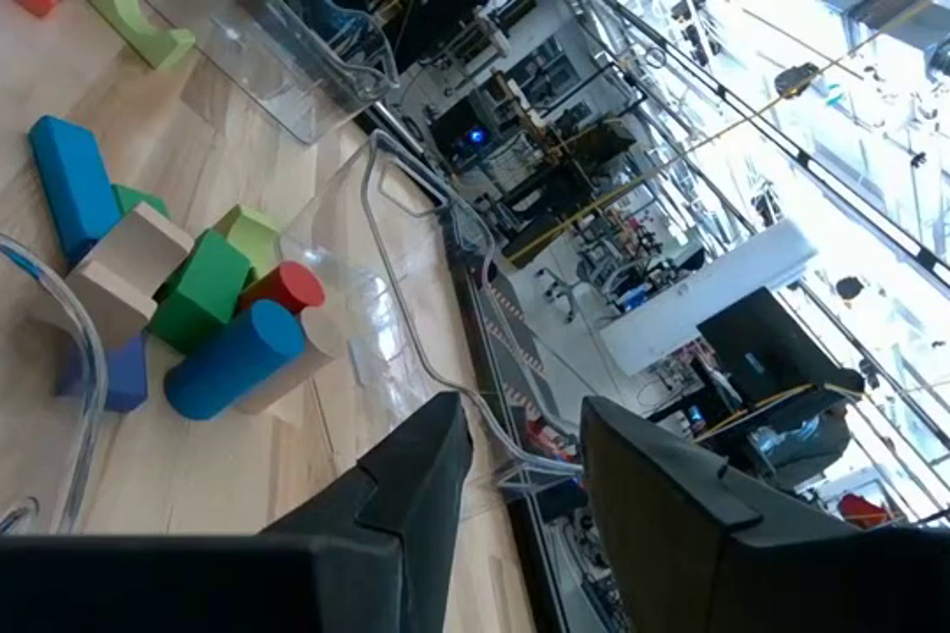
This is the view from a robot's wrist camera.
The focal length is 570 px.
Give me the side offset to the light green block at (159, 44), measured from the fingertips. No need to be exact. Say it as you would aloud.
Two hundred thirty-five millimetres left

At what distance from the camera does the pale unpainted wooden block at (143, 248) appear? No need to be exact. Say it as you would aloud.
Two hundred forty-eight millimetres

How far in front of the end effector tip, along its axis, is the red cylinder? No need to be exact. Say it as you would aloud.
One hundred seventy-seven millimetres

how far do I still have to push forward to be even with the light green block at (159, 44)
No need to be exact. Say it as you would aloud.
Three hundred forty-five millimetres

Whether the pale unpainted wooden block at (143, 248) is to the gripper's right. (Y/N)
N

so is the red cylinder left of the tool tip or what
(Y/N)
Y

